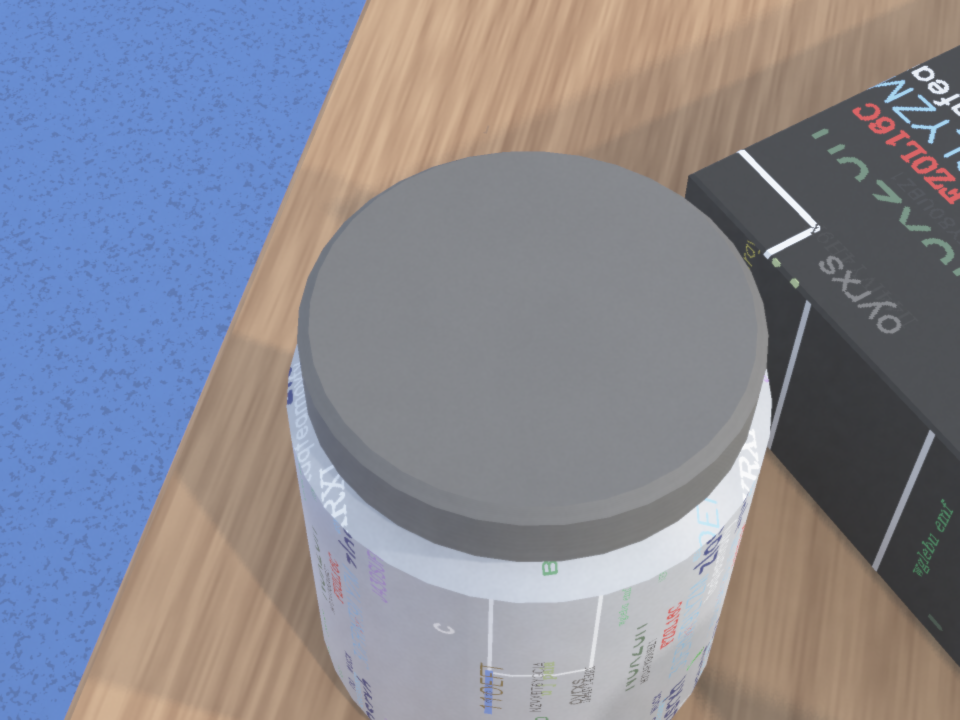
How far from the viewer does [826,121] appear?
34.2 centimetres

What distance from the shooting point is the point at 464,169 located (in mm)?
272

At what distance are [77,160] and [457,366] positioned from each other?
1314 mm

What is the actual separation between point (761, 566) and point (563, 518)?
0.388ft

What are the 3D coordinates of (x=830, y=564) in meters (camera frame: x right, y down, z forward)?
(0.075, 0.044, 0.339)

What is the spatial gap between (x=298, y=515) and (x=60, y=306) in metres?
1.096

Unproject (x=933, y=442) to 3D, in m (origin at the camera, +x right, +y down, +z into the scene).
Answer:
(0.085, 0.015, 0.296)

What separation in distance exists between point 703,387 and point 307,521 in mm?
77

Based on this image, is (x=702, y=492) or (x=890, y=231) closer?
(x=702, y=492)

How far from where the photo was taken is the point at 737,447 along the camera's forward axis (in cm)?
24.8

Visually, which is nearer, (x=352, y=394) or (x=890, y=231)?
(x=352, y=394)

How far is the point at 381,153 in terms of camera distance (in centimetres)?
41.0

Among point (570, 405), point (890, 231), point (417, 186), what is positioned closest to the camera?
point (570, 405)

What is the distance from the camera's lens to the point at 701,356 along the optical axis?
0.249 metres

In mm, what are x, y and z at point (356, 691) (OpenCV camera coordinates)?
(-24, 64, 307)

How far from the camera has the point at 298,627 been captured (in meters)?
0.329

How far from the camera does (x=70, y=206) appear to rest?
145.8 centimetres

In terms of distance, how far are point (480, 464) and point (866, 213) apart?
12.8 centimetres

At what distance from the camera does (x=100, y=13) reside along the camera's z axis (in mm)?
1613

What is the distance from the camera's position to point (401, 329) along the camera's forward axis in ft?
0.825

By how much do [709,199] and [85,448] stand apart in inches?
41.14

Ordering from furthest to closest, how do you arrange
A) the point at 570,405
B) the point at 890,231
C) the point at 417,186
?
the point at 890,231 > the point at 417,186 > the point at 570,405
